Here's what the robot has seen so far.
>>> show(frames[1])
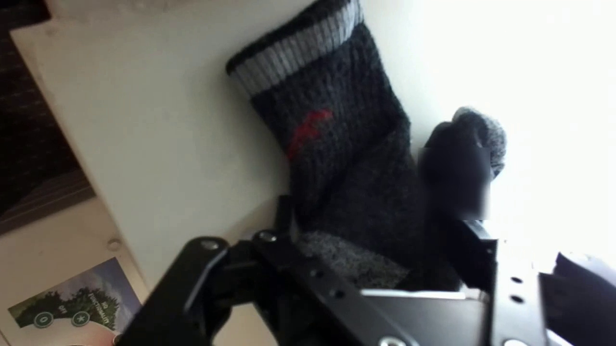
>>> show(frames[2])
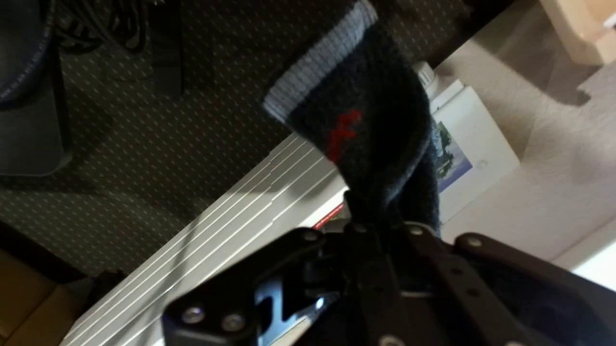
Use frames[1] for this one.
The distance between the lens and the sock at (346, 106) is 149 millimetres.
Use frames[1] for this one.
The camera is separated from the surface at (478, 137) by 149 millimetres.
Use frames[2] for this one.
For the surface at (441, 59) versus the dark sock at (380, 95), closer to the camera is the dark sock at (380, 95).
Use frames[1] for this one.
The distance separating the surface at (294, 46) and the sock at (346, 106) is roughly 32 millimetres.
